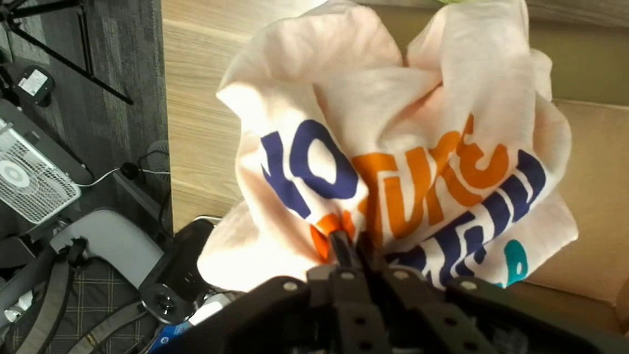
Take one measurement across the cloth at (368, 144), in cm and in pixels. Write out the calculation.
True size: about 14.1 cm
Edge pixels: (239, 146), (570, 141)
Size in pixels = sqrt((570 - 239)^2 + (146 - 141)^2) = 331 px
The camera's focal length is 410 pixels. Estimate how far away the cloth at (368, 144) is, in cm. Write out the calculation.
Distance from the camera = focal length * true size / size in pixels = 410 * 14.1 / 331 = 17.5 cm
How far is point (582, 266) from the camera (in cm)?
57.1
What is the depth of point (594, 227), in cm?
53.9
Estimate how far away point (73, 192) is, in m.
1.976
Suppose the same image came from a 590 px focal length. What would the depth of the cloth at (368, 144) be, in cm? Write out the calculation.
Distance from the camera = focal length * true size / size in pixels = 590 * 14.1 / 331 = 25.1 cm
